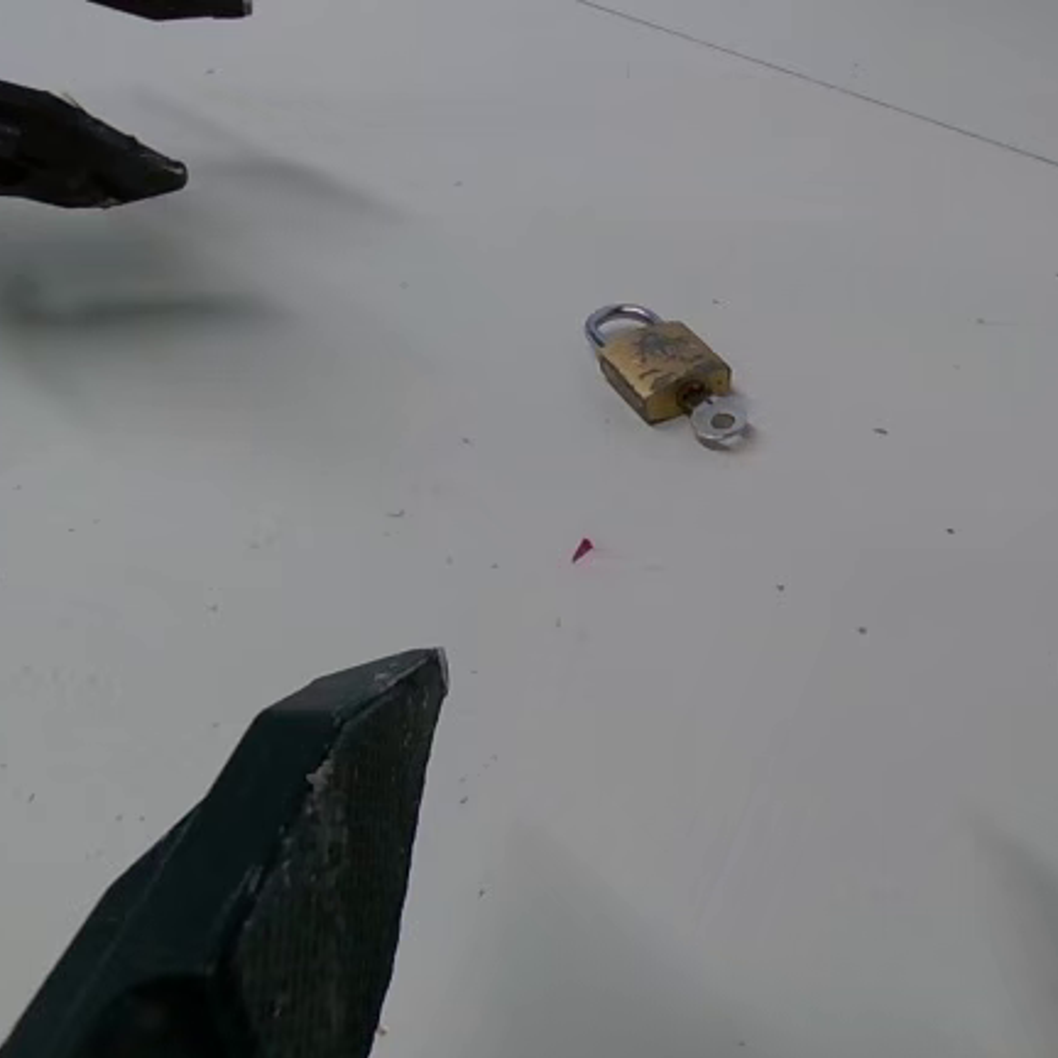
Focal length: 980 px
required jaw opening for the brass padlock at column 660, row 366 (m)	0.02
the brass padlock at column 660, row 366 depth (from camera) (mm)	214
